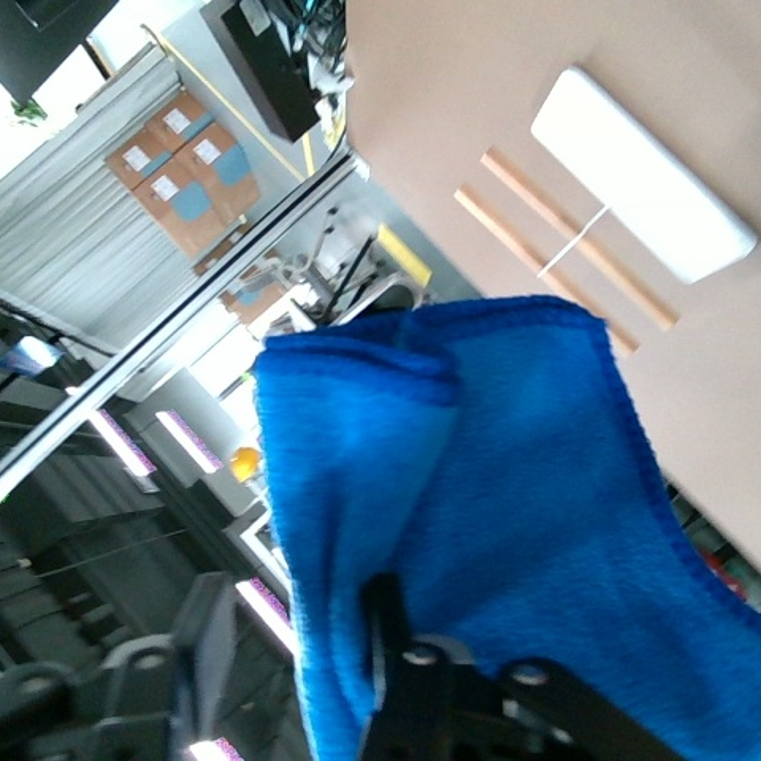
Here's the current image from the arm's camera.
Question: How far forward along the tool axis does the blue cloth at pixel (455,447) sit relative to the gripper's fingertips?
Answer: 0.9 centimetres.

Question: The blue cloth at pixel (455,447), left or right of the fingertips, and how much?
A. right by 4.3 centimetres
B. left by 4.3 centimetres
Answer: A

